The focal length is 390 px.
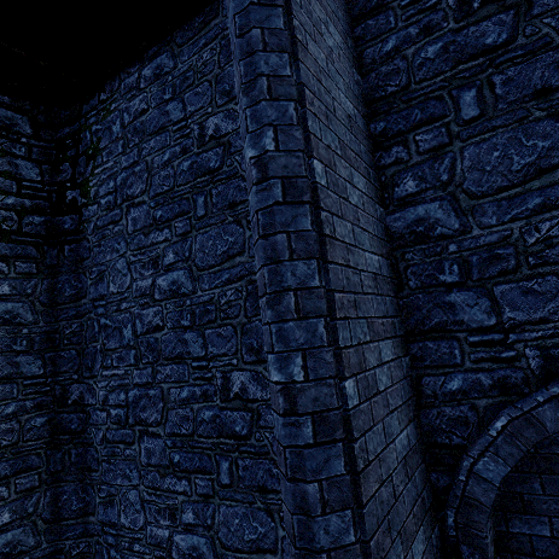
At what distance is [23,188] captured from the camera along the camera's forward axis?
23.0 feet

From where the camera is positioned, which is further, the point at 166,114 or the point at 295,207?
the point at 166,114

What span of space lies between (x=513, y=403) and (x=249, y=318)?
290cm

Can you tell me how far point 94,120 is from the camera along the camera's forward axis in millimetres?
7076

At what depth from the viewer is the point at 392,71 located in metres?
4.05

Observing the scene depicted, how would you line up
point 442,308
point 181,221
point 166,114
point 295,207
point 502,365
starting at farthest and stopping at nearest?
1. point 166,114
2. point 181,221
3. point 442,308
4. point 502,365
5. point 295,207

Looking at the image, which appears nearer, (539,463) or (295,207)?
(295,207)

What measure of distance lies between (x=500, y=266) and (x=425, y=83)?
1.97 metres

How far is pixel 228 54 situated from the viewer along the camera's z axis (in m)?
5.36

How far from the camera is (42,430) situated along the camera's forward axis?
6490 mm

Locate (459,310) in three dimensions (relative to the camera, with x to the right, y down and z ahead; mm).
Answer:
(1661, 288, 3541)

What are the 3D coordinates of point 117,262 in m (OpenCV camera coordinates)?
(-2.65, -0.28, 6.38)

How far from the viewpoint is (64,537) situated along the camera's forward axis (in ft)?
20.7

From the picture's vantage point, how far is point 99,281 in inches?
260

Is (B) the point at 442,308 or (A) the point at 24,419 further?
(A) the point at 24,419

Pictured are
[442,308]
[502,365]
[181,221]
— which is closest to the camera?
[502,365]

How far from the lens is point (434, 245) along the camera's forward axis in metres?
3.70

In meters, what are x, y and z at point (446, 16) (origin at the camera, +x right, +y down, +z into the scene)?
(1.66, -2.61, 3.79)

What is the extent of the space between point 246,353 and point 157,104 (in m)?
4.20

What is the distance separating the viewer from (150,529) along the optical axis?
5512mm

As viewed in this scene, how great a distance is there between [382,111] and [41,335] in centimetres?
646

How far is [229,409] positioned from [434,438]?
96.4 inches

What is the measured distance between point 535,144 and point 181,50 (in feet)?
16.7
